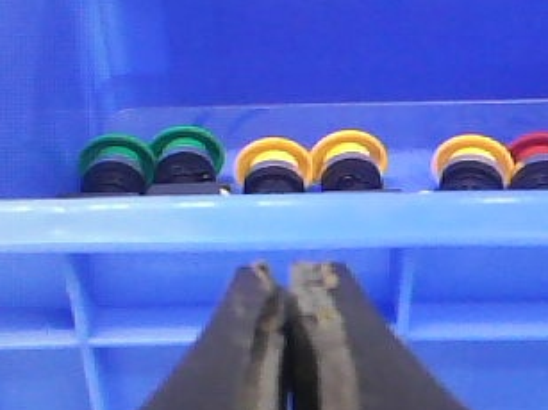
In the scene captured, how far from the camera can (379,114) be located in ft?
1.620

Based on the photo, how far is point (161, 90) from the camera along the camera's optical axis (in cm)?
49.6

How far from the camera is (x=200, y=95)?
1.636ft

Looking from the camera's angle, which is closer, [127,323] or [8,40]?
[127,323]

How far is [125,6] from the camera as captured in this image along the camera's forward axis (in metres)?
0.464

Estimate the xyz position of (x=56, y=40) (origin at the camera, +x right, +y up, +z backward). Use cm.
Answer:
(-10.1, 7.7, -40.3)

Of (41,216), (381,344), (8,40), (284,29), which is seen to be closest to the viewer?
(381,344)

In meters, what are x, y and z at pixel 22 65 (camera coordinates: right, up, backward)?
(-0.102, 0.057, -0.354)

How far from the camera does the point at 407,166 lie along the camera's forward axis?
0.453 meters

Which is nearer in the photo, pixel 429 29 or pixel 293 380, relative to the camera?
pixel 293 380

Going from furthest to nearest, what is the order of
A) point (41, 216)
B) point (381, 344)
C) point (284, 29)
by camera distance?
point (284, 29), point (41, 216), point (381, 344)

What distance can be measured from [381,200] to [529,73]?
0.352 metres

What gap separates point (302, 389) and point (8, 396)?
0.117 meters

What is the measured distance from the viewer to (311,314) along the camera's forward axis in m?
0.102

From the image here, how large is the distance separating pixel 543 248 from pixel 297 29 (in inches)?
12.70

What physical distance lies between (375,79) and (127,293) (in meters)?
0.338

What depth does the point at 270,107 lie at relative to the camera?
0.502 meters

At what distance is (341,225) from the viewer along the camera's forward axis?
166mm

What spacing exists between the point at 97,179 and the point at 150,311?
0.748ft

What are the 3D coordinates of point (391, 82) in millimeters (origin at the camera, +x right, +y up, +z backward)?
(67, 70, -495)

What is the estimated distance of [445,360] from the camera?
7.57 inches

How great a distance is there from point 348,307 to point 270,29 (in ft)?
1.267

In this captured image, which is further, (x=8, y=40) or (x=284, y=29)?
(x=284, y=29)
